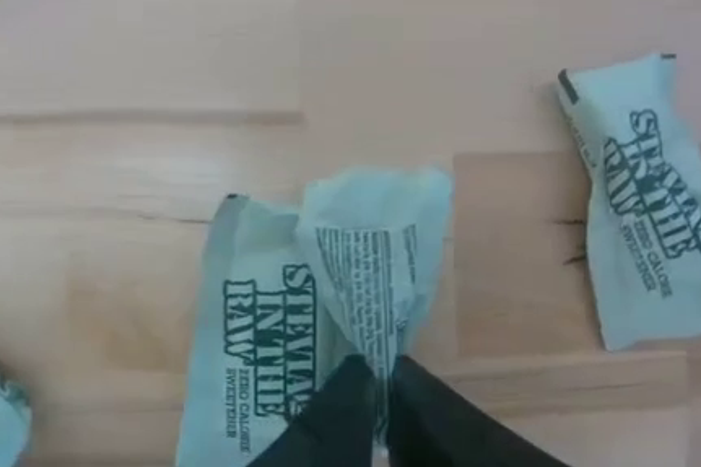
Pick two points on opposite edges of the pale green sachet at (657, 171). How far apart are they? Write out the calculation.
Actual size ≈ 6.0 cm
Endpoints: (638, 61), (687, 335)
Size in the image = √((687 − 638)² + (335 − 61)²) = 278 px
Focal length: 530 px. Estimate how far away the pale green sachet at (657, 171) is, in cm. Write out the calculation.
Depth = focal length × actual size ÷ size in the image = 530 × 6.0 ÷ 278 = 11.4 cm
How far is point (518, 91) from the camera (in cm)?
11.2
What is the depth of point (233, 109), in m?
0.109
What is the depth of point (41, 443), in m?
0.109
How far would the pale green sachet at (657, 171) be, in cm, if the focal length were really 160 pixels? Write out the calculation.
Depth = focal length × actual size ÷ size in the image = 160 × 6.0 ÷ 278 = 3.5 cm
